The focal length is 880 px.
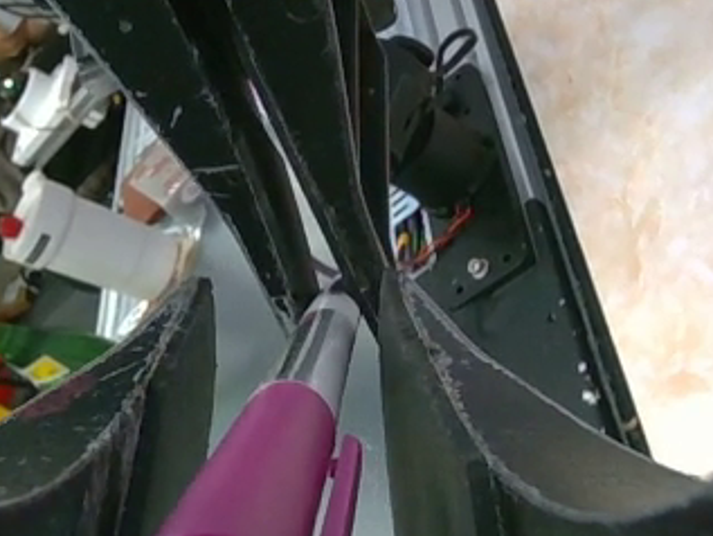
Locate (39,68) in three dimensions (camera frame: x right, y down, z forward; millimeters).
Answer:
(-535, -335, 1440)

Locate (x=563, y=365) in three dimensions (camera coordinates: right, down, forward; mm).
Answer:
(116, 54, 508)

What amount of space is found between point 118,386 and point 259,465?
0.024 m

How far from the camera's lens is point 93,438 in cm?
8.3

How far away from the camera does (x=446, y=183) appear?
59.8 cm

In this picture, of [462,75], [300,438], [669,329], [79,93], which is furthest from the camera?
[79,93]

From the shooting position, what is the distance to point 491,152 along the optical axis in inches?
24.05

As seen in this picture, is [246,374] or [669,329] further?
[246,374]

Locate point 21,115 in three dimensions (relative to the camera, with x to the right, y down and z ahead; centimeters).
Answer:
(-56.5, -25.5, 144.4)

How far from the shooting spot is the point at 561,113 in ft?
1.930

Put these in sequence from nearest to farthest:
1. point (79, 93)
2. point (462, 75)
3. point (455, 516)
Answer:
1. point (455, 516)
2. point (462, 75)
3. point (79, 93)

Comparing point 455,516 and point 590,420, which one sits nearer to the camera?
point 455,516

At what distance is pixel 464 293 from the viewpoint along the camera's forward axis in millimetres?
585

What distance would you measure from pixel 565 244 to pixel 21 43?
1178mm

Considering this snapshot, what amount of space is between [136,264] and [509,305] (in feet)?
1.567

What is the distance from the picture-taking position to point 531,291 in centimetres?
54.5

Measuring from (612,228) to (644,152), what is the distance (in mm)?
50

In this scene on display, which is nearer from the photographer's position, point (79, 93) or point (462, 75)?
point (462, 75)

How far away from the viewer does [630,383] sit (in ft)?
1.558

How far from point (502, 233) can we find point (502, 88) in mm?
121

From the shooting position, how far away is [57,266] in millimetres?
876

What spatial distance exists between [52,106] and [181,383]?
1433 millimetres

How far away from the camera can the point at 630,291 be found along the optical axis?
1.623 feet
